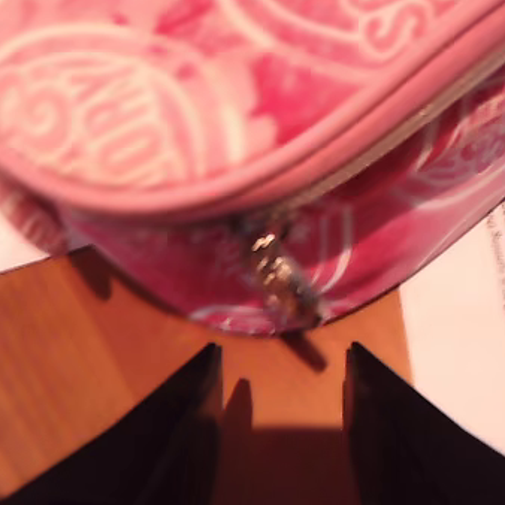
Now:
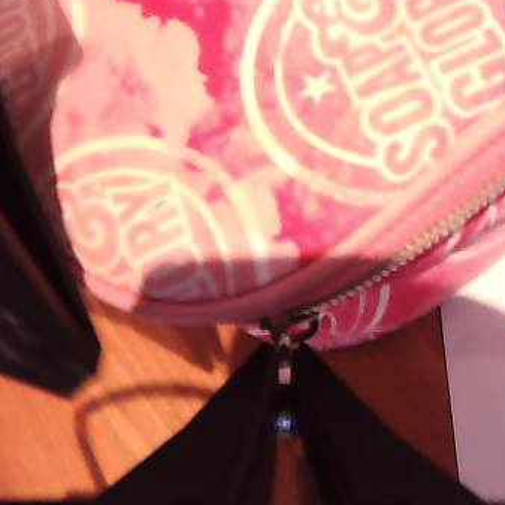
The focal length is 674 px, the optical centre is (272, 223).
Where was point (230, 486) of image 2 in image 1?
on the gripper
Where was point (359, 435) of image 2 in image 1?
on the gripper
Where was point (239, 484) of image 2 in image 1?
on the gripper
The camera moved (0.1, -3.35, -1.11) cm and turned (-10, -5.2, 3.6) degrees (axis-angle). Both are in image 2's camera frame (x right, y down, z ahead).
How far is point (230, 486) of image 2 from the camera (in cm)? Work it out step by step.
Match in image 1: it moves with the camera, so can't triangulate
Depth by eye ≈ 8.2 cm
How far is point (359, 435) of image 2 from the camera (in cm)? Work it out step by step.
Match in image 1: it moves with the camera, so can't triangulate
Depth by eye ≈ 9.4 cm
